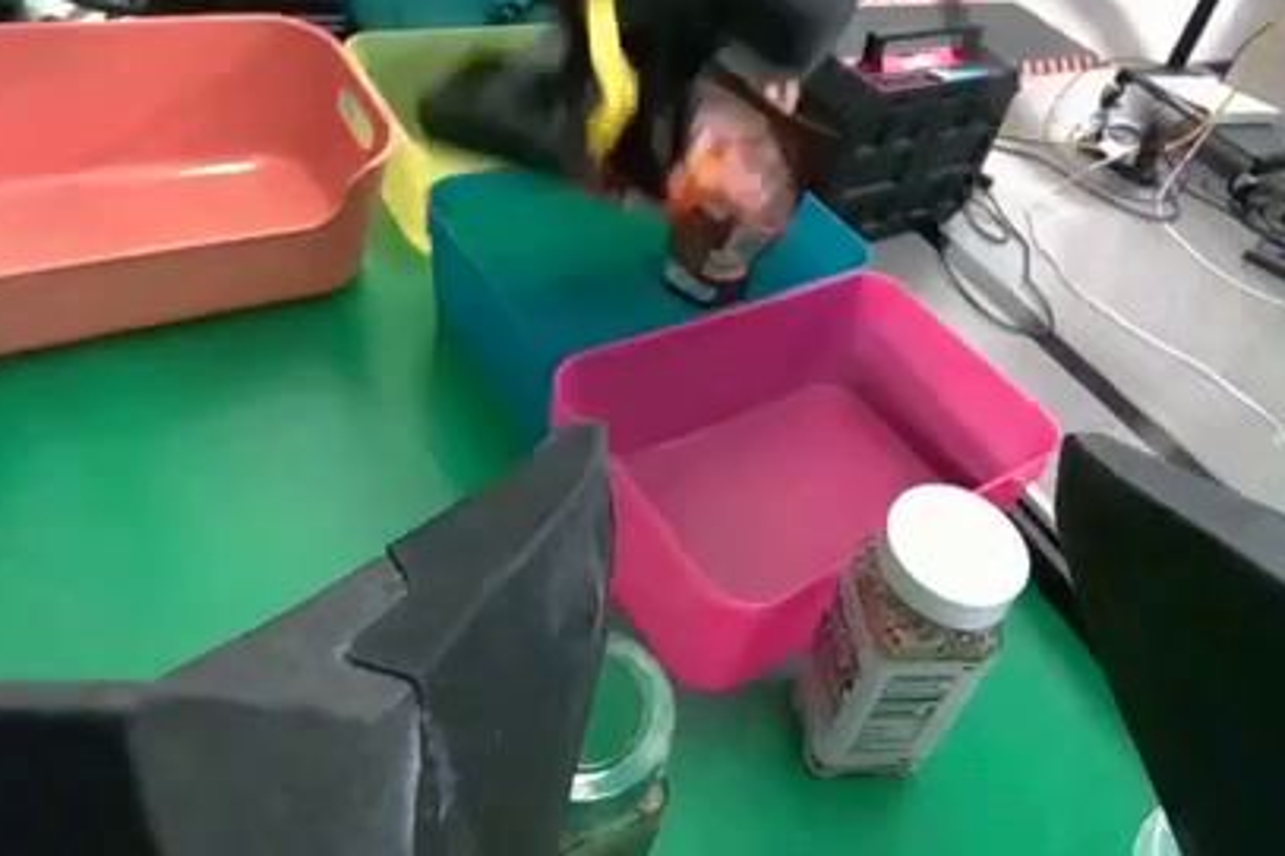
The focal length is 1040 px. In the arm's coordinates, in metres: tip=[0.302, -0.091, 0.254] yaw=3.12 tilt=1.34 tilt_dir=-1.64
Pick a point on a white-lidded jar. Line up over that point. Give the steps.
White-lidded jar: at (907, 645)
Spot straight below the gripper: below the image
Gap right in the image ≈ 0.078 m
Gap up in the image ≈ 0.119 m
Image right, in the arm's axes = (cos(yaw), sin(yaw)) = (cos(3.12), sin(3.12)) = (-1.000, 0.022)
Image up, in the arm's axes = (-sin(yaw), cos(yaw)) = (-0.022, -1.000)
Move = gap right × image right + gap up × image up = 0.078 × (-1.000, 0.022) + 0.119 × (-0.022, -1.000) = (-0.081, -0.117) m
Target = tip + move = (0.302, -0.091) + (-0.081, -0.117) = (0.221, -0.208) m
Length of the move = √((-0.081)² + (-0.117)²) = 0.142 m
Lined up before moving (within 0.02 m)? 0.142 ≥ 0.02, so no
